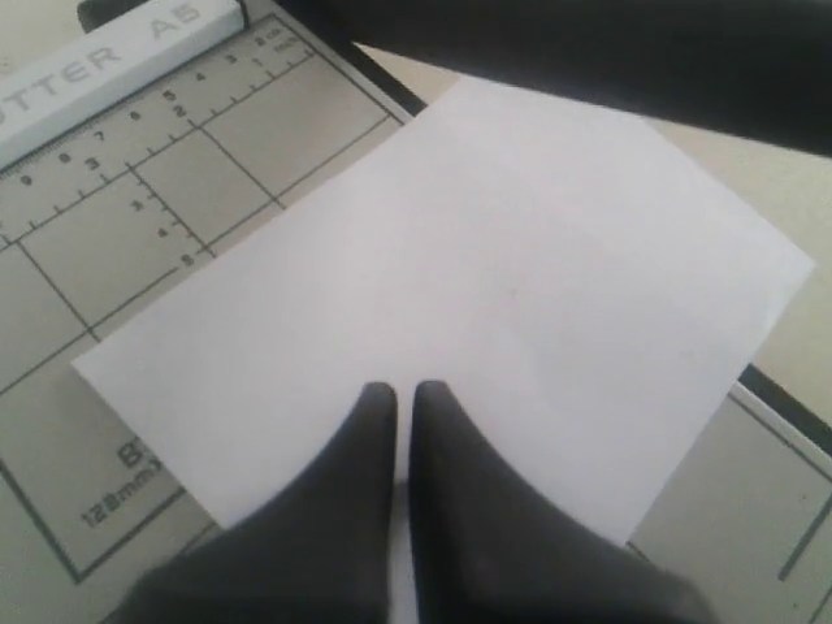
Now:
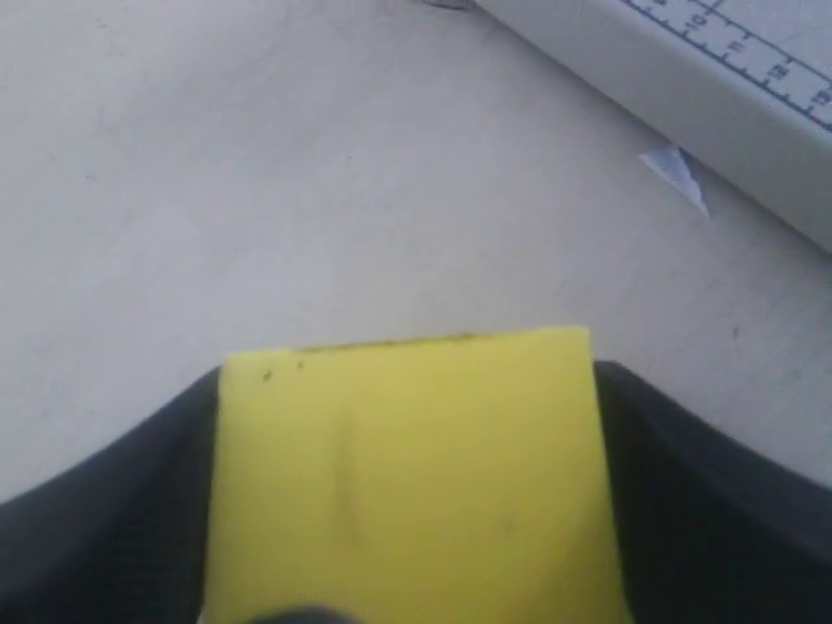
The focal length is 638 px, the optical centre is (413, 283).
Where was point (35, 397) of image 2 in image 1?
out of view
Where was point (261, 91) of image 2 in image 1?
out of view
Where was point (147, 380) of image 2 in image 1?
out of view
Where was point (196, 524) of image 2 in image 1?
on the gripper
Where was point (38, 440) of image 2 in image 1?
out of view
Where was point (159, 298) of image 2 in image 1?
out of view
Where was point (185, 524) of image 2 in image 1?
on the gripper
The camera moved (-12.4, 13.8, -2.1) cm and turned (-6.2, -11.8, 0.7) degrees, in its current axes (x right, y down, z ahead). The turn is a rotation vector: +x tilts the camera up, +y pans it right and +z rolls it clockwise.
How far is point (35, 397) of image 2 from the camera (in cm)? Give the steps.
In image 1: out of view, so can't triangulate
Depth ≈ 17.3 cm
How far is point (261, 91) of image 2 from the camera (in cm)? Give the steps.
In image 1: out of view, so can't triangulate
Depth ≈ 20.0 cm
